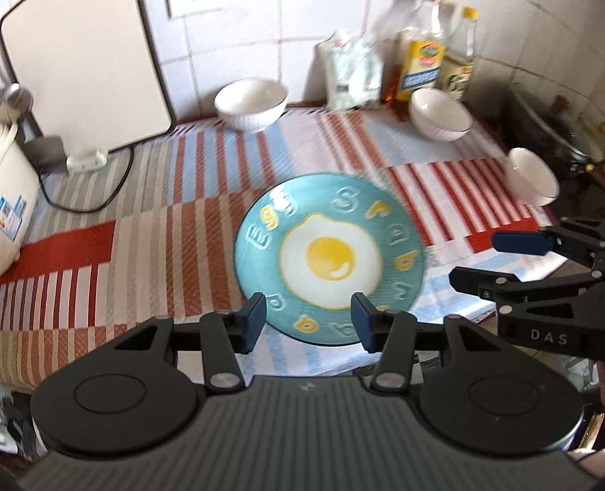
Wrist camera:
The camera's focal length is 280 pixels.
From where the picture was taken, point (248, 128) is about 41.7 centimetres away.
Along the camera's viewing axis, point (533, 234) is 16.8 centimetres out.
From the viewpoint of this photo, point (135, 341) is 7.7 centimetres away.
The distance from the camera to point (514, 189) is 37.8 centimetres.
